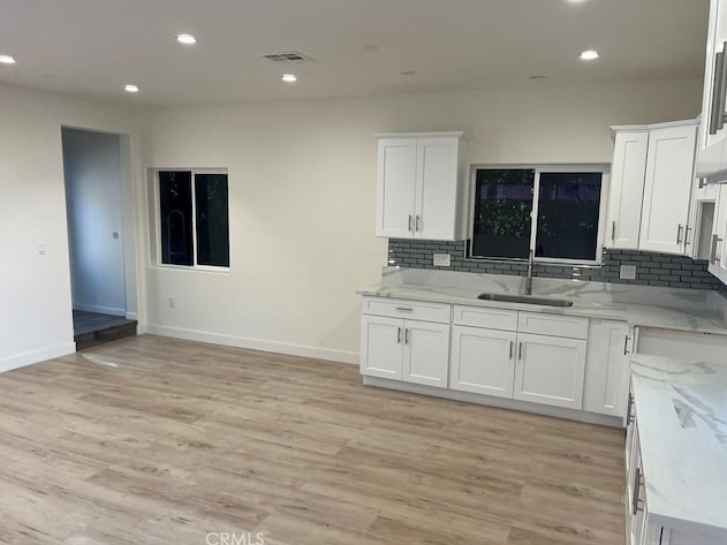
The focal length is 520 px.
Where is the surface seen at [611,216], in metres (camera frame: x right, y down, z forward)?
(1.86, -0.42, 3.89)

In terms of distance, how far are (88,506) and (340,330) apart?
2.91 meters

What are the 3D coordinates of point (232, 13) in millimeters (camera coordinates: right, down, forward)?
(-701, -1382, 2755)

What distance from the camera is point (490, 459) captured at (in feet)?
11.1

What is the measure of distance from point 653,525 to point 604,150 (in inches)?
137

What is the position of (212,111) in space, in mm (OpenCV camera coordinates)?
(-1645, -1756, 5625)

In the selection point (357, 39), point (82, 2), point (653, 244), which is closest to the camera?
point (82, 2)

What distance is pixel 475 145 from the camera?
15.1ft

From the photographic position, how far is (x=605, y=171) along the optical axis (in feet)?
14.2

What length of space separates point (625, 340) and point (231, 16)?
334 cm

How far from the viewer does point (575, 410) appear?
400cm

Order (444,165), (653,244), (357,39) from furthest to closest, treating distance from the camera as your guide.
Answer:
(444,165) → (653,244) → (357,39)

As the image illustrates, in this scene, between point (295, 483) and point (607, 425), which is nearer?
point (295, 483)

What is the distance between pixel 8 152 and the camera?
4.76 meters

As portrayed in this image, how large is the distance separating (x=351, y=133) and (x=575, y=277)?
2454 millimetres

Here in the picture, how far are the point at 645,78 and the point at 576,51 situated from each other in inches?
41.8

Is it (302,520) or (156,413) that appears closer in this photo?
(302,520)

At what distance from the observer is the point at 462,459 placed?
336 cm

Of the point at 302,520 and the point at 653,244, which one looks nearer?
the point at 302,520

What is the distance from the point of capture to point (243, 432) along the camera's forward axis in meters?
3.70

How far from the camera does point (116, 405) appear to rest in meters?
4.14

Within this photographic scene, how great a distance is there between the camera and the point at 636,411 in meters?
2.01

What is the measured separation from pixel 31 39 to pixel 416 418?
146 inches
